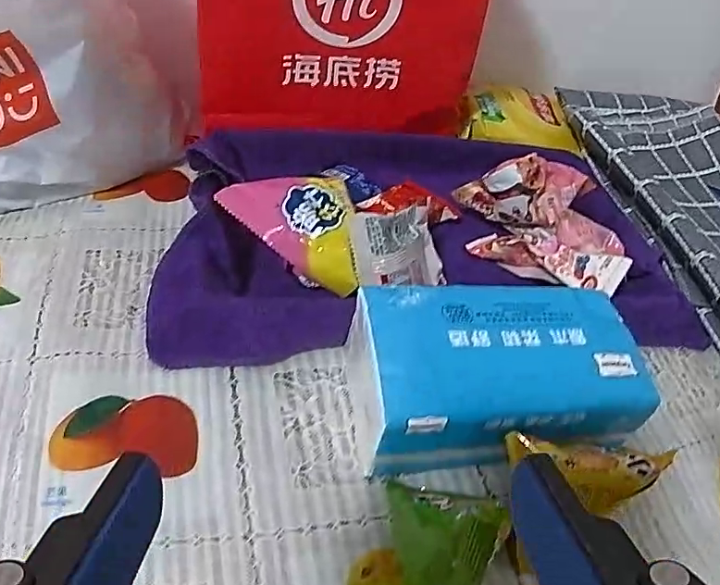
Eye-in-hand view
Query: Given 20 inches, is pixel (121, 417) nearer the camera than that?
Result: yes
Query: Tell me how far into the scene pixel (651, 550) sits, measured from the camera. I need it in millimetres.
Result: Close to 260 millimetres.
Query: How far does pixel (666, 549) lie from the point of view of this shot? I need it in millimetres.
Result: That's 260 millimetres.
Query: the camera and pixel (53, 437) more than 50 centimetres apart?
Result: no
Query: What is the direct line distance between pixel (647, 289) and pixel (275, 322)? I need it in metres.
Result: 0.270 metres or so.
